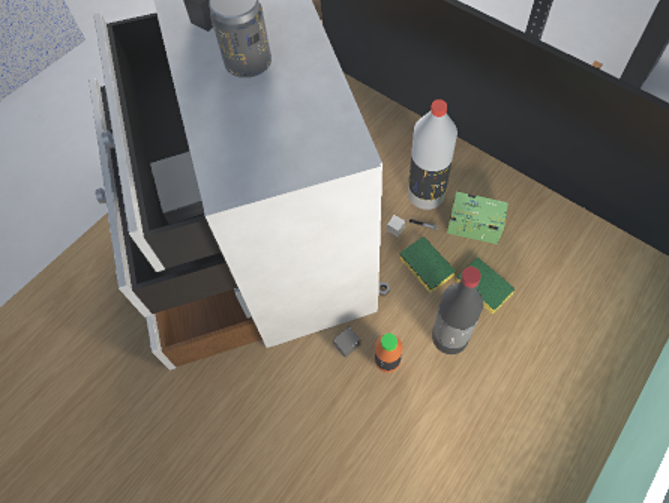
[request] Estimate how far from the lens the jar @ column 240, row 30 is.
[reply] Estimated at 796 mm.
[request] What's the camera's distance to the spot at column 213, row 222?
[reply] About 795 mm from the camera.
[request] What's the camera's distance to the bottle @ column 387, row 353?
[reply] 1128 mm.
[request] Please tell me the depth of the sponge @ column 426, row 265 as seen from the camera.
[reply] Close to 1284 mm.
